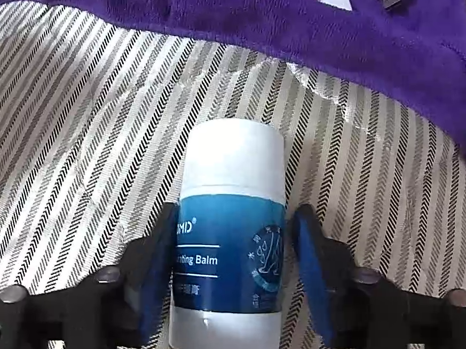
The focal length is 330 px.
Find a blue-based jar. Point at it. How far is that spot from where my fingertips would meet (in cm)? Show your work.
Where the fingertips would meet: at (240, 219), depth ≈ 12.9 cm
Blue-based jar: at (226, 309), depth ≈ 8.2 cm
Forward = object depth - fingertip depth = 8.2 - 12.9 = -4.7 cm
Right of the fingertips ≈ -0.4 cm
Down from the fingertips ≈ 1.4 cm
Distance = √(forward² + right² + down²) = √((-4.7)² + (-0.4)² + 1.4²) = 4.9 cm
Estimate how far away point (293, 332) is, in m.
0.104
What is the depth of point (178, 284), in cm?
9.0
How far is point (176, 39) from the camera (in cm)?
16.4
